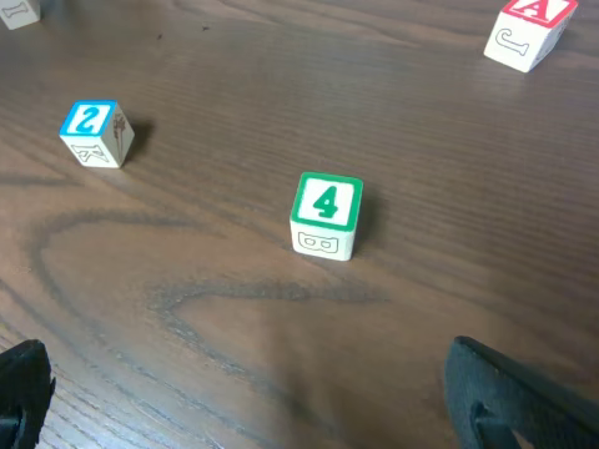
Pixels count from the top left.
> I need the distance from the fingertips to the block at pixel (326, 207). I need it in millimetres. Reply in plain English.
Roughly 109 mm.
